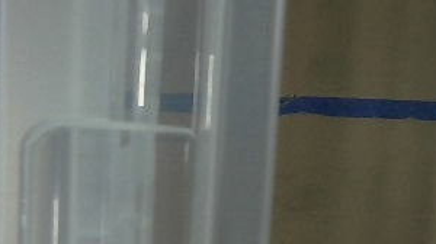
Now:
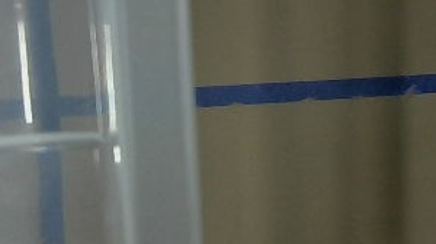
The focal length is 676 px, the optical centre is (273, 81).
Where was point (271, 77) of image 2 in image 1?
out of view
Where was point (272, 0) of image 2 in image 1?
out of view
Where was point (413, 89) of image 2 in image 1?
out of view
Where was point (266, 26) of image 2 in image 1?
out of view
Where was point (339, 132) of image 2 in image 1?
out of view
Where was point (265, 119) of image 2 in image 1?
[435, 135]
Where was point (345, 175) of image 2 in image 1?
out of view
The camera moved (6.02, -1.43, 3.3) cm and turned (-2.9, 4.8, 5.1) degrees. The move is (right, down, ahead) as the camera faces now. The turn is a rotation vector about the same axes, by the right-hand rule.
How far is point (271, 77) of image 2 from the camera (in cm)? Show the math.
Match in image 1: out of view, so can't triangulate
Depth by eye ≈ 32.4 cm
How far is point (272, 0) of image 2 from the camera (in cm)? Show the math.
Match in image 1: out of view, so can't triangulate
Depth by eye ≈ 31.8 cm
